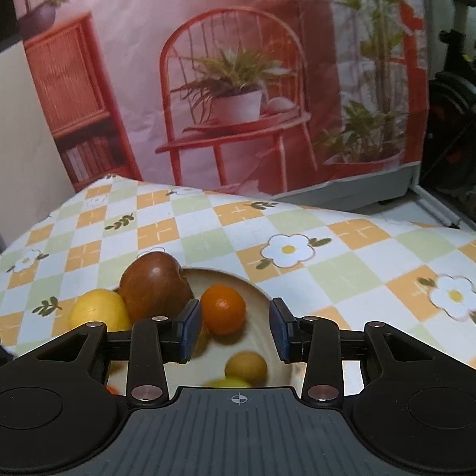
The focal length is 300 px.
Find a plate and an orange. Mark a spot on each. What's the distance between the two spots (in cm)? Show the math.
Plate: at (205, 368), depth: about 20.9 cm
Orange: at (221, 302), depth: about 22.3 cm
Difference across the image: about 5.0 cm
Depth difference = 22.3 - 20.9 = 1.4 cm
Total distance = sqrt(difference across the image^2 + depth difference^2) = sqrt(5.0^2 + 1.4^2) = 5.2 cm
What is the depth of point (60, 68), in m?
0.58
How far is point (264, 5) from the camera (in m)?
0.62
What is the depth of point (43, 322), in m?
0.28
